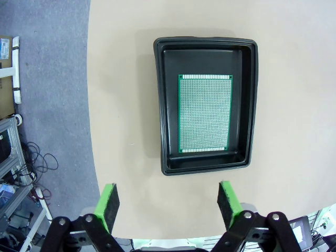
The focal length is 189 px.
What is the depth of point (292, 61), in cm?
25.4
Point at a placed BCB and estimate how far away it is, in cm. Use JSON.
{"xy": [205, 113], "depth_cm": 27.4}
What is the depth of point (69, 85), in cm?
107.1
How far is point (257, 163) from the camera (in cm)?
31.3
